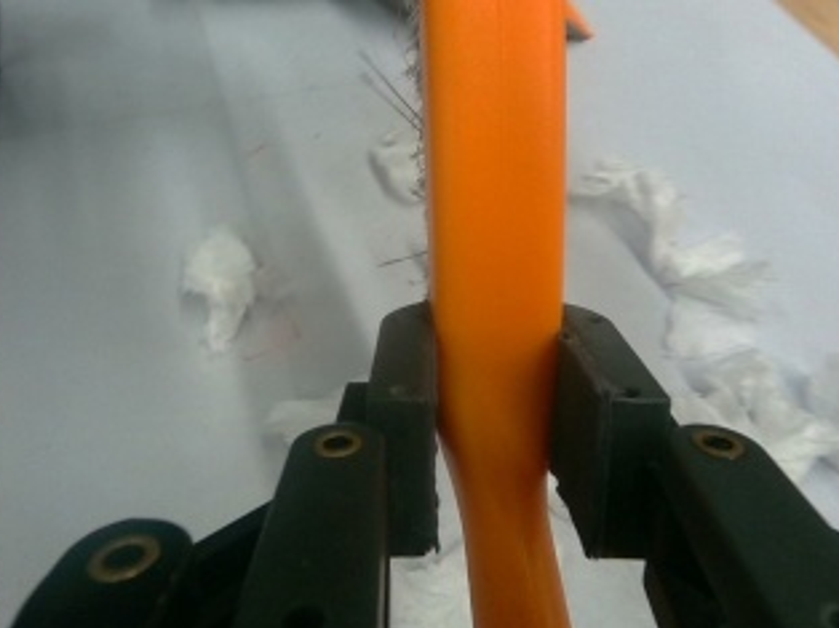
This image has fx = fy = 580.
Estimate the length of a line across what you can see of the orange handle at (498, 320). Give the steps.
Actual span: about 2.0 cm
Edges: (437, 321), (560, 319)
Apparent span = sqrt((560 - 437)^2 + (321 - 319)^2) = 123 px
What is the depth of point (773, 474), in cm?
6.5
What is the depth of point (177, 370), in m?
0.223
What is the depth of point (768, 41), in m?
0.384
